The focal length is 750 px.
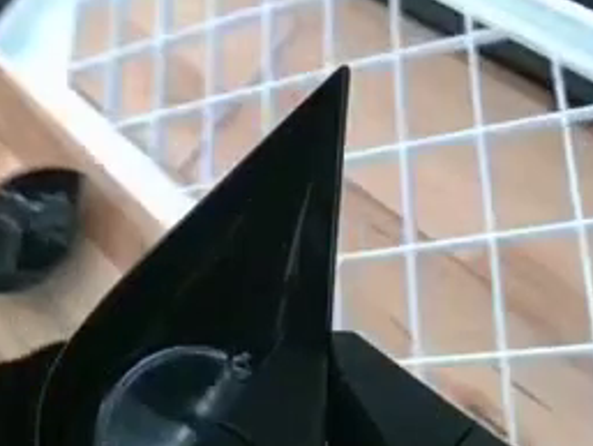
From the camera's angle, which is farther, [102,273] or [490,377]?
[102,273]

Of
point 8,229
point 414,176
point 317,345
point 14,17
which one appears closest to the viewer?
point 317,345

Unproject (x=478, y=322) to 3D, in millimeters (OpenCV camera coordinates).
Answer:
(88, 48, 371)

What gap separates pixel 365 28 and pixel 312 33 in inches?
1.31

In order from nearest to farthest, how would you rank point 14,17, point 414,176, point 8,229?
1. point 14,17
2. point 414,176
3. point 8,229

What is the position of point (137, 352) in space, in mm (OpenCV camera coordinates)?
(-25, 20, 114)

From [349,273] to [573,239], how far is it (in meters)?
0.112

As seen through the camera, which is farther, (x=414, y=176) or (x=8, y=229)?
(x=8, y=229)

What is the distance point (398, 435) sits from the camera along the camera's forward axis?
7.3cm

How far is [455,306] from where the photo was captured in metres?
0.378

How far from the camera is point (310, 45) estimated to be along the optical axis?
1.505ft

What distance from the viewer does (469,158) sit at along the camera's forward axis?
400 mm

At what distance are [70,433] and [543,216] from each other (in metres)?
0.307

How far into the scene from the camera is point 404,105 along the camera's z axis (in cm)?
42.4

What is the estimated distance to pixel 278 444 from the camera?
7.0 centimetres

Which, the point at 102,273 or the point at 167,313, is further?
the point at 102,273

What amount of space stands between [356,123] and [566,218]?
0.126 meters

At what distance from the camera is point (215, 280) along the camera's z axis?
11.3 centimetres

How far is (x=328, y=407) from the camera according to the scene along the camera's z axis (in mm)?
85

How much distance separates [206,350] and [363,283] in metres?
0.291

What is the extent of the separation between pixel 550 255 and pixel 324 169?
284mm

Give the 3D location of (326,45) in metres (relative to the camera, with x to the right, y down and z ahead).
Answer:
(0.017, -0.106, 0.455)

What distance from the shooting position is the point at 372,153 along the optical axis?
42.0cm
